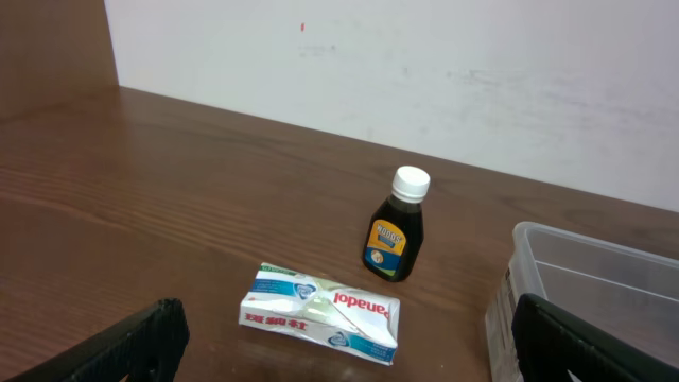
Depth-wise, along the approach, the white cap located at (408,186) lies in front of the fingers by 0.192 m.
The left-right offset of the small dark bottle located at (395,238) with respect to the end effector is 0.048 m to the right.
Taken left-right from the claw, the white cap located at (408,186) is located 0.056 m to the right.
In the pointing direction, the distance still to close between the jaws and the small dark bottle located at (395,238) is 0.193 m.
